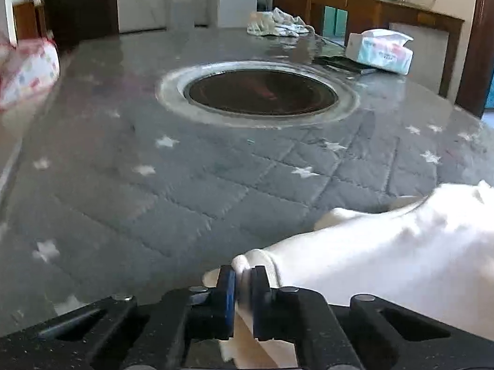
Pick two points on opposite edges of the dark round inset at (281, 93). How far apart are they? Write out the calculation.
True size ≈ 23.3 cm
Endpoints: (185, 90), (336, 95)
Size in the image = √((336 − 185)² + (95 − 90)²) = 151 px
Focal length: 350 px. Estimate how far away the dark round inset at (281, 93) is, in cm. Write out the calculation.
Depth = focal length × true size / size in the image = 350 × 23.3 / 151 = 54.0 cm
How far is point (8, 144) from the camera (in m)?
1.747
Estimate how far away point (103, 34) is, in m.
3.847
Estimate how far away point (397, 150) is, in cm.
36.9
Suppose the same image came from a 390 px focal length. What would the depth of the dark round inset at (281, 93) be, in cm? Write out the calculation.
Depth = focal length × true size / size in the image = 390 × 23.3 / 151 = 60.2 cm
